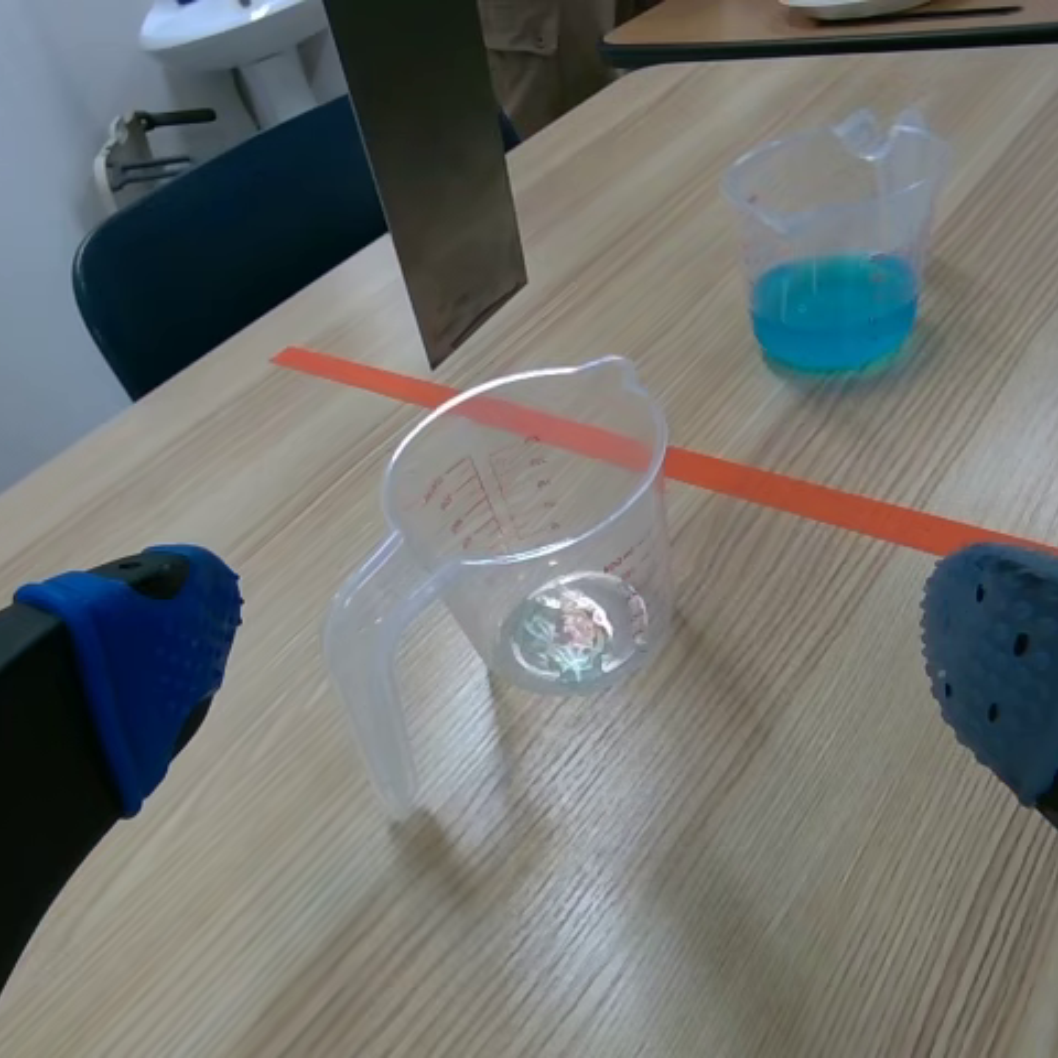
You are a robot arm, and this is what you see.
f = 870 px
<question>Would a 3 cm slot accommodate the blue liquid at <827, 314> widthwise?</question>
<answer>no</answer>
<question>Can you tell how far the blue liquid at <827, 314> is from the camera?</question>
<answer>38.5 cm</answer>
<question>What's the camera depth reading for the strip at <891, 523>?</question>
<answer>33.1 cm</answer>
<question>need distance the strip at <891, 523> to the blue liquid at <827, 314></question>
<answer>11.0 cm</answer>
